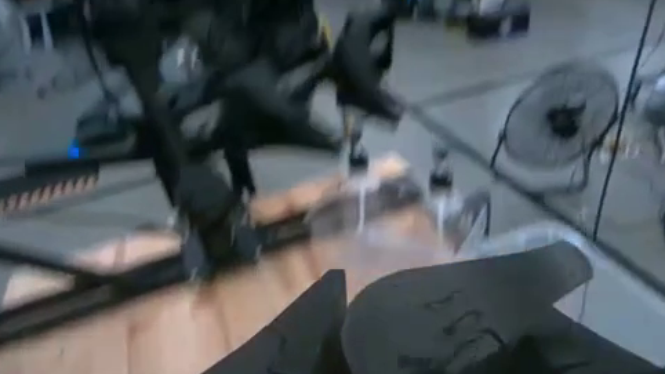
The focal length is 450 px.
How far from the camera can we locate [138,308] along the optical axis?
0.703 metres

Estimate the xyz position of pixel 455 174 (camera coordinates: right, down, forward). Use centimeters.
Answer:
(67.4, -6.6, 240.2)

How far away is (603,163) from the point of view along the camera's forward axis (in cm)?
231.2

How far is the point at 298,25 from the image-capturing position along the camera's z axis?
0.323 meters

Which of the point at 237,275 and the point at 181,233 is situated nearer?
the point at 237,275

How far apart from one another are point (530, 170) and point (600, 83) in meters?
0.562

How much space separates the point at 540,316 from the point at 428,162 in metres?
2.540

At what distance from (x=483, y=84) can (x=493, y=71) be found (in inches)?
12.04

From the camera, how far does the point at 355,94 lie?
0.324 meters

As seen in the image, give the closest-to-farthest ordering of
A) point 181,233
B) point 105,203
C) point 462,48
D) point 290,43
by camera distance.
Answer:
point 290,43
point 181,233
point 105,203
point 462,48

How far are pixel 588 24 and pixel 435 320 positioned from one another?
5.054 m

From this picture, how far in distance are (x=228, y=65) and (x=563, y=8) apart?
17.581 ft

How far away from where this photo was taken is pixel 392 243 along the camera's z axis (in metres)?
0.739

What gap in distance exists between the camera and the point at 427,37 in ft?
14.914

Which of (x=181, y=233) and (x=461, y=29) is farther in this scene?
(x=461, y=29)

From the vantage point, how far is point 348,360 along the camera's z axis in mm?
68

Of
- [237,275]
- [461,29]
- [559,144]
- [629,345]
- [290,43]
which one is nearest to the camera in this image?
[290,43]

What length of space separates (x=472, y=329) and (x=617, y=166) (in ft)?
8.734

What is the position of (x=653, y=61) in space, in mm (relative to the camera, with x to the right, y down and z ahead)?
(2436, -954, 3266)

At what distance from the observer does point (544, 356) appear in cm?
6.2

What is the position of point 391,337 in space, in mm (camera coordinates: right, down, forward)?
(9, 23, 67)

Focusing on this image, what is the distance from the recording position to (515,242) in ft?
1.652

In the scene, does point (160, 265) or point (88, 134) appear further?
point (88, 134)
